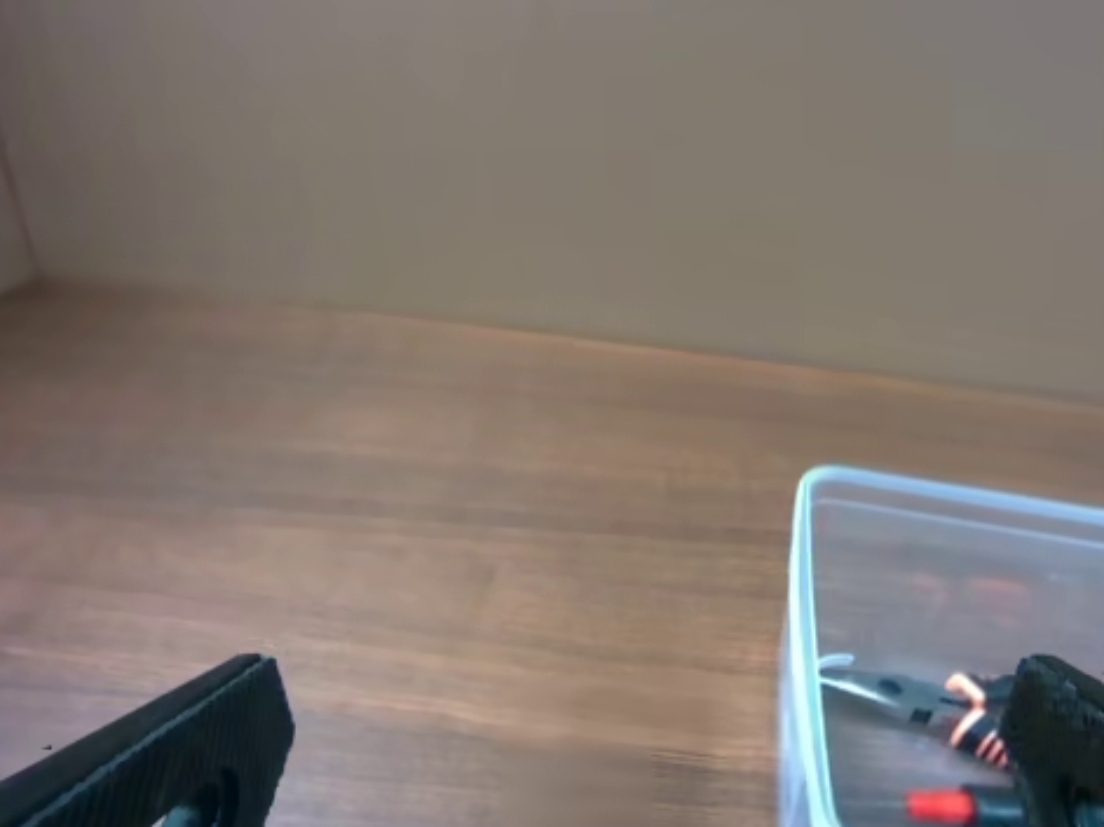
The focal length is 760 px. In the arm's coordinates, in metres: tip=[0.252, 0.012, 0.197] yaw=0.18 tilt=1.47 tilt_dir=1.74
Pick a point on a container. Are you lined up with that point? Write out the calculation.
Container: pixel (957, 577)
Spot straight below the gripper: below the picture
Gap right in the picture ≈ 0.170 m
Gap up in the picture ≈ 0.216 m
Picture right, in the arm's axes = (cos(yaw), sin(yaw)) = (cos(0.18), sin(0.18)) = (0.984, 0.179)
Picture up, in the arm's axes = (-sin(yaw), cos(yaw)) = (-0.179, 0.984)
Move = gap right × picture right + gap up × picture up = 0.170 × (0.984, 0.179) + 0.216 × (-0.179, 0.984) = (0.129, 0.243) m
Goal = tip + move = (0.252, 0.012) + (0.129, 0.243) = (0.381, 0.255) m
Length of the move = √(0.129² + 0.243²) = 0.275 m
Lined up (within 0.02 m)? 0.275 ≥ 0.02, so no
